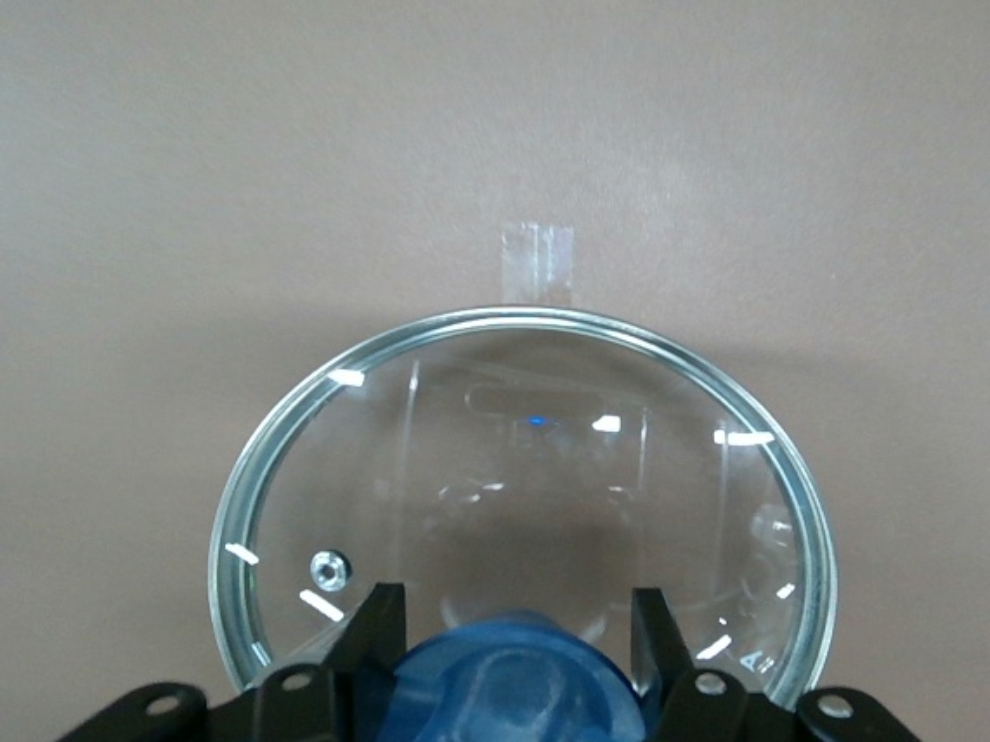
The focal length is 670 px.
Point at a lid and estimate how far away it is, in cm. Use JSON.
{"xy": [548, 462], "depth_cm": 21.8}
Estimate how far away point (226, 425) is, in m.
0.238
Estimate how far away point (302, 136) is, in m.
0.225
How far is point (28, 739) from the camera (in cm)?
25.4
